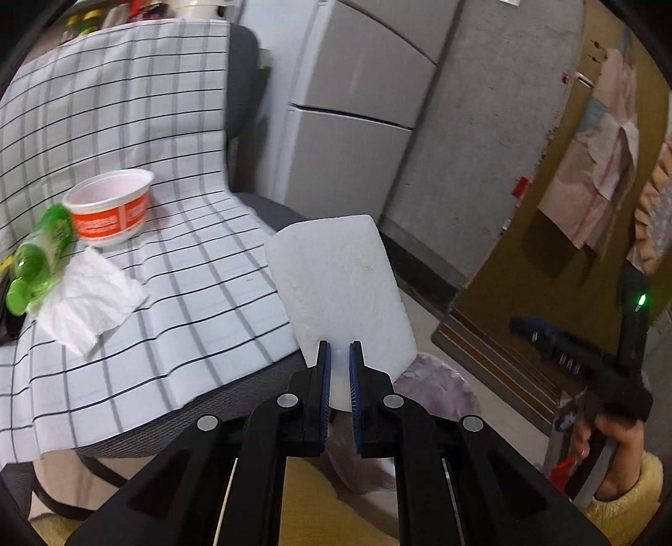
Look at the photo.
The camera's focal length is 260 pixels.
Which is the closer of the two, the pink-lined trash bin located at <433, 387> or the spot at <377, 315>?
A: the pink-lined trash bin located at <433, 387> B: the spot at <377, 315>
B
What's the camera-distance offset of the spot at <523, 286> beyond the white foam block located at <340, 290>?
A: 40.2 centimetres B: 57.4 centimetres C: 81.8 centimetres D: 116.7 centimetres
B
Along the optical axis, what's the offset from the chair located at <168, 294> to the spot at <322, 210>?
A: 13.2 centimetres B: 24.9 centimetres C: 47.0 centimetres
C
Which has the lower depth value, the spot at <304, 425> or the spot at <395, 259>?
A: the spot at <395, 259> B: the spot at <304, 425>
B
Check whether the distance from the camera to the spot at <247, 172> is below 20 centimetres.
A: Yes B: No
B
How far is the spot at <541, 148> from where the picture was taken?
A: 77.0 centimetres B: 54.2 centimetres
B
